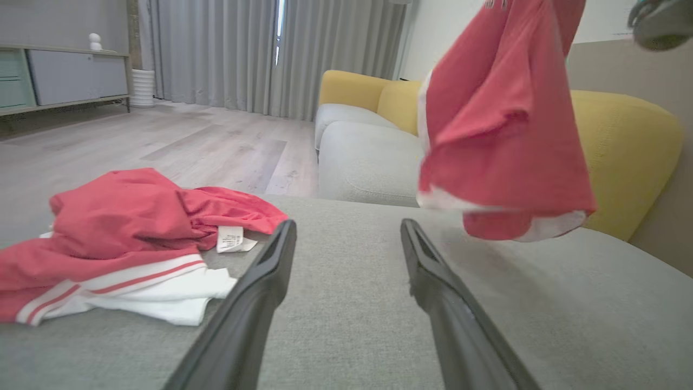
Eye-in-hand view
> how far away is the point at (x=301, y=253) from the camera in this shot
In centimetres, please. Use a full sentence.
Relative to the camera, the point at (x=301, y=253) sits at a depth of 28.7 cm.
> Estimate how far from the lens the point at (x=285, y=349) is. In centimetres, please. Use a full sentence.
From the lens, the point at (x=285, y=349) is about 18.9 cm away.
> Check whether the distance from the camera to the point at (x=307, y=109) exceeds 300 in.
No.
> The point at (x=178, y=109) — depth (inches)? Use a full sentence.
The point at (x=178, y=109) is at a depth of 110.2 in.
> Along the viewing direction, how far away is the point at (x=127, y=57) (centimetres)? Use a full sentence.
From where the picture was taken, the point at (x=127, y=57) is about 215.3 cm away.
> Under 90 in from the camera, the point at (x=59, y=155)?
Yes.
